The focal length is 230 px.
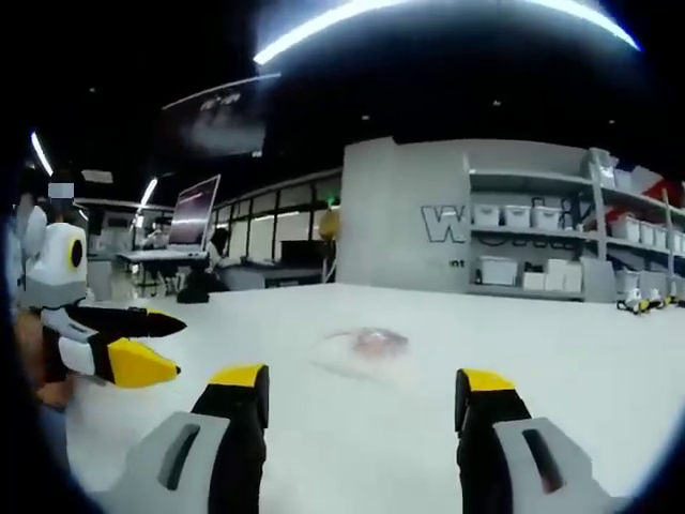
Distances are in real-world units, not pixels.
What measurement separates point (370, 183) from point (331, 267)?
126.7cm

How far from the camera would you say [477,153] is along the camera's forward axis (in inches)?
95.06

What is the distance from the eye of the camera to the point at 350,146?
3114 mm

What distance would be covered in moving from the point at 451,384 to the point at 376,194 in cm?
295.5

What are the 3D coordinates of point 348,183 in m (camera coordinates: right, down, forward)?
(-0.107, -1.199, 3.108)

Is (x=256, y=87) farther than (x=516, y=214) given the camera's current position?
No

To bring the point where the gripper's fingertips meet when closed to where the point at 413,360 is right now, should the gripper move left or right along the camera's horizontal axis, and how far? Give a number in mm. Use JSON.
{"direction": "right", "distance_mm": 68}

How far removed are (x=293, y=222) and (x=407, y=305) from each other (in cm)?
401.2

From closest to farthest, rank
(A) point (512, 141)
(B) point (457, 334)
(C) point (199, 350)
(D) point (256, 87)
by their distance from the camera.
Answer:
(C) point (199, 350), (B) point (457, 334), (D) point (256, 87), (A) point (512, 141)

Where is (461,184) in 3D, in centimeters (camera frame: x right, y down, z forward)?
(134.8, -104.6, 252.5)

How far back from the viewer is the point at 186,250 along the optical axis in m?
0.586

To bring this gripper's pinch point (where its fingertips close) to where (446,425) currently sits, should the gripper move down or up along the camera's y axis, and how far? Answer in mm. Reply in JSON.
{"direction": "down", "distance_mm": 77}

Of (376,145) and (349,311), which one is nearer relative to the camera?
(349,311)

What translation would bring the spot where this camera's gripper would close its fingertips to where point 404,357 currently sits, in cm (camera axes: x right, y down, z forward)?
(5.7, 7.2, 17.0)

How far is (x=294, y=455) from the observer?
0.109 metres

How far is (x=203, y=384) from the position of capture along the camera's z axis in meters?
0.169

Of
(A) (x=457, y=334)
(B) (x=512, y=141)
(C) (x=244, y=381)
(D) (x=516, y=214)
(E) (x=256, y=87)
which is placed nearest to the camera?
(C) (x=244, y=381)

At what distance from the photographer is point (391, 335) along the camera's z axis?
0.318 metres

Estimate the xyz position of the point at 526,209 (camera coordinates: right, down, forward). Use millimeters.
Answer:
(1722, -583, 1764)

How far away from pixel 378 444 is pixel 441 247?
2731 mm

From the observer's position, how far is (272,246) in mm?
4470

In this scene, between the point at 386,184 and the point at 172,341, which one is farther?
the point at 386,184

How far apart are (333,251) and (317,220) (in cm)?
141.0

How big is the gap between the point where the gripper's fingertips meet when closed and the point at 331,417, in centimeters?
8.5

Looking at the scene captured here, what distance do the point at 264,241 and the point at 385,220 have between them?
2859 mm

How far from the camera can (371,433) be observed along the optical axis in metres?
0.141

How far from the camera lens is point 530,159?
208.0 centimetres
